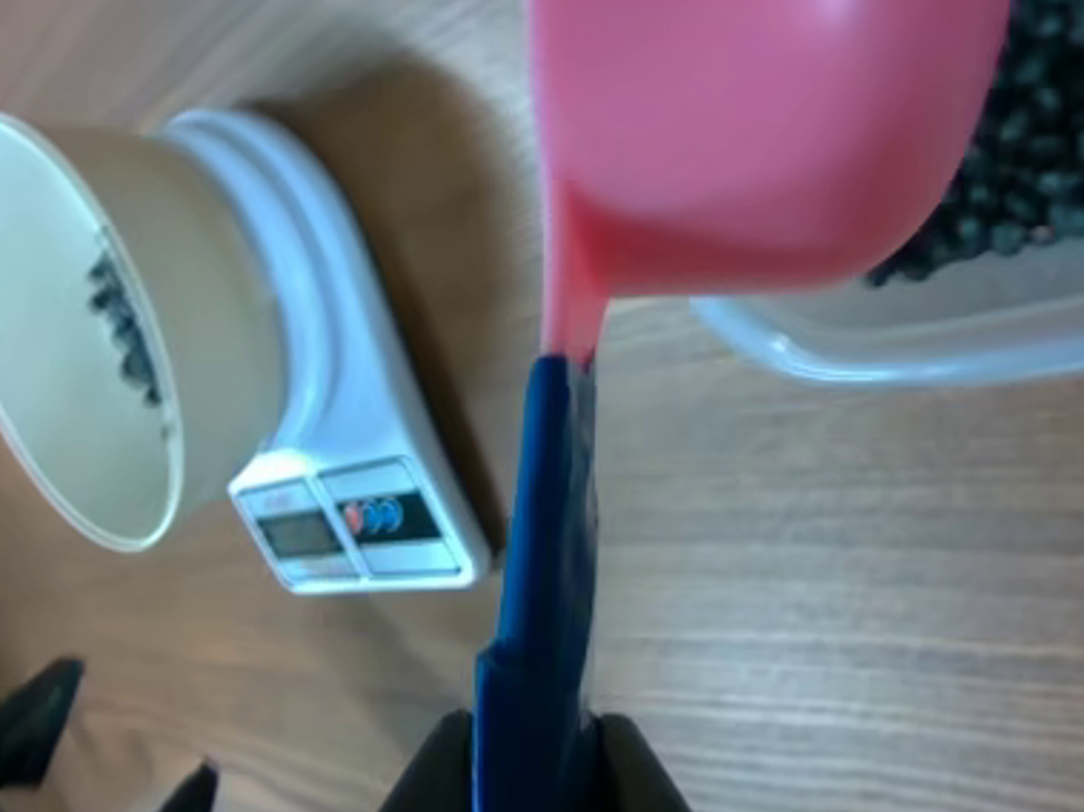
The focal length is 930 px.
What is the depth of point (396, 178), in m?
0.348
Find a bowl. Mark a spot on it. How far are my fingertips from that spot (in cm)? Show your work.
Where the fingertips would meet: at (540, 759), depth ≈ 9.5 cm
Bowl: at (147, 453), depth ≈ 41.3 cm
Forward = object depth - fingertip depth = 41.3 - 9.5 = 31.8 cm
Right of the fingertips ≈ -17.6 cm
Down from the fingertips ≈ -1.9 cm
Distance = √(forward² + right² + down²) = √(31.8² + (-17.6)² + (-1.9)²) = 36.4 cm
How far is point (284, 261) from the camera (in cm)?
34.2
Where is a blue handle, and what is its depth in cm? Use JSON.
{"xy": [536, 753], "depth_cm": 7.2}
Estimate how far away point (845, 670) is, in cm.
30.0
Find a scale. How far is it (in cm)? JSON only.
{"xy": [353, 504], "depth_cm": 40.3}
